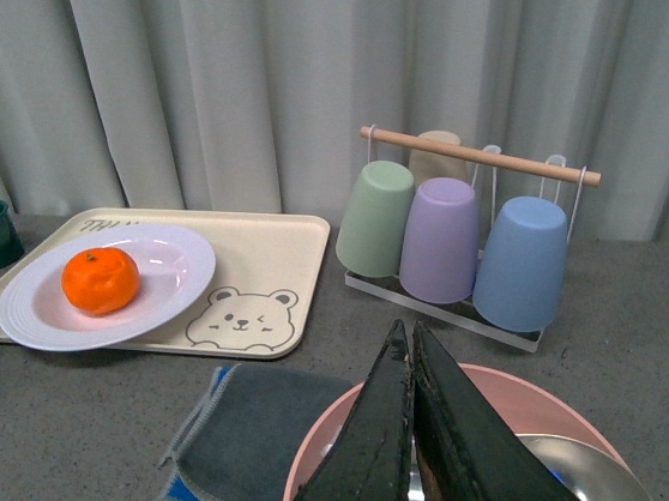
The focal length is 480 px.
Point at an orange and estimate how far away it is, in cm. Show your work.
Pixel: (101, 278)
Opposite edges: (85, 249), (115, 309)
Size in the image = √((115 − 85)² + (309 − 249)²) = 67 px
Real size ≈ 7.2 cm
Distance = focal length × real size / size in the image = 480 × 7.2 / 67 = 51.6 cm
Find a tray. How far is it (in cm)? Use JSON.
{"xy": [269, 254], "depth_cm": 62.6}
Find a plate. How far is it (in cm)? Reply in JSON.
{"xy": [173, 255], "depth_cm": 59.4}
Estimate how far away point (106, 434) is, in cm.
40.5
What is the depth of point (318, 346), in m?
0.49
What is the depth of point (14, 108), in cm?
64.4
